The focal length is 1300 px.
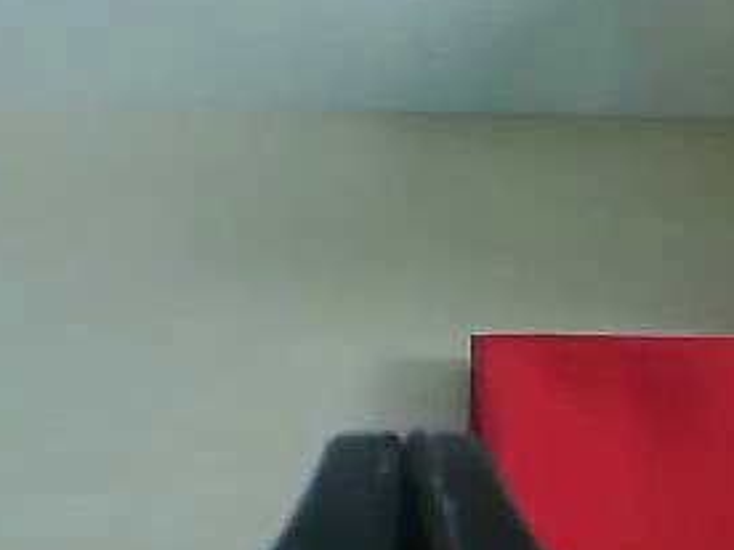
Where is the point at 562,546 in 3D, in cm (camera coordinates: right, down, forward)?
(5.5, 7.6, 37.6)

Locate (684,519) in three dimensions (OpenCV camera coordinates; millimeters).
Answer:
(91, 69, 377)

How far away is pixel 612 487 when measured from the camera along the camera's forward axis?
0.389m

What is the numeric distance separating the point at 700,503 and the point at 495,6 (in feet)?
1.114

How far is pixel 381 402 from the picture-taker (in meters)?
0.472

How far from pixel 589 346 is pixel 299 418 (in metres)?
0.105

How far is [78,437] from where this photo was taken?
460 mm

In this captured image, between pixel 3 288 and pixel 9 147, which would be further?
pixel 9 147

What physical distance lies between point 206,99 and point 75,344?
224 millimetres

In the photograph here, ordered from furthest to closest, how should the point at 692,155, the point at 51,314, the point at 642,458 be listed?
1. the point at 692,155
2. the point at 51,314
3. the point at 642,458

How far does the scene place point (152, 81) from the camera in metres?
0.691

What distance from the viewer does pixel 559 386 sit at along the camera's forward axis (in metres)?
0.426

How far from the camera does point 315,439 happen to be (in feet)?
1.494

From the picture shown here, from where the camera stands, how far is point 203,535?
41.5cm

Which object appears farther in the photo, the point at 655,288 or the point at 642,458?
the point at 655,288

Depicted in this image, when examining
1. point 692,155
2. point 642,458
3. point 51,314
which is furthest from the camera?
point 692,155

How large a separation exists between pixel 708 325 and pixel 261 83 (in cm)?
28.5

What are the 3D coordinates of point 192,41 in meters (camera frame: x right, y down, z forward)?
(-0.091, -0.122, 0.676)

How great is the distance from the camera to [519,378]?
43.3cm

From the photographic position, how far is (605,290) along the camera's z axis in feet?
1.751

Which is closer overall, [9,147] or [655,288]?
[655,288]

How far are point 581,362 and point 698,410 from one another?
0.144ft

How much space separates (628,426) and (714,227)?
7.76 inches
